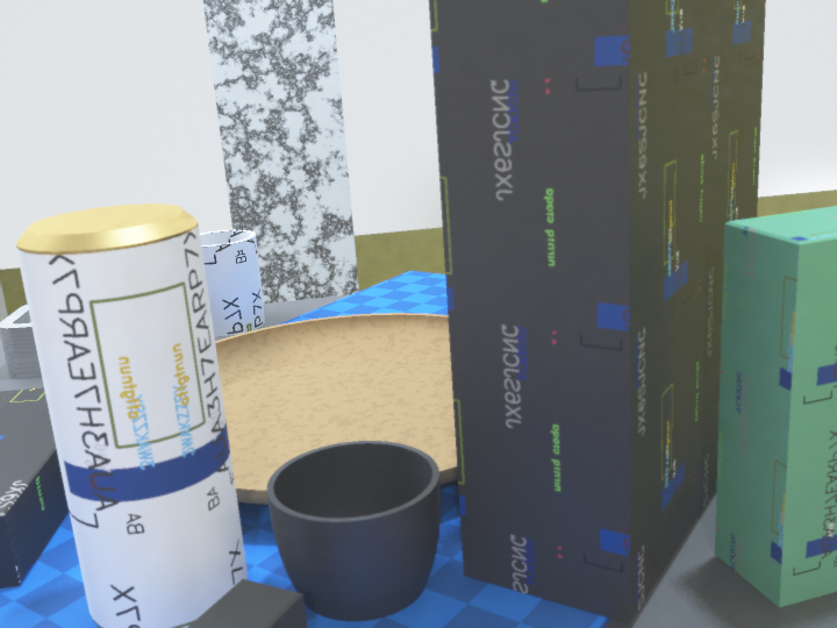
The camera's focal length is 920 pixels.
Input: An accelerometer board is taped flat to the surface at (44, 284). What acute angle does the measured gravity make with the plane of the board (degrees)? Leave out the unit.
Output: 0
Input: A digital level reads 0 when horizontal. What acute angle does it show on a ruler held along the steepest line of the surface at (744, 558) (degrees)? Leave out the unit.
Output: 90
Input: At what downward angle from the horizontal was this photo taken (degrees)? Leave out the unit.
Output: 17
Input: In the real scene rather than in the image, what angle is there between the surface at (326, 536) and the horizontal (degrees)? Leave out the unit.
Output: 89
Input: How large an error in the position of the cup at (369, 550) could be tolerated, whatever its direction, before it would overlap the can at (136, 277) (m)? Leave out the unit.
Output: 0.01
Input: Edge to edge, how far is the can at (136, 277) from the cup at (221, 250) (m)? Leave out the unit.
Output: 0.28
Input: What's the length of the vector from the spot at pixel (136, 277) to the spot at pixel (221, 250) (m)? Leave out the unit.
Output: 0.34
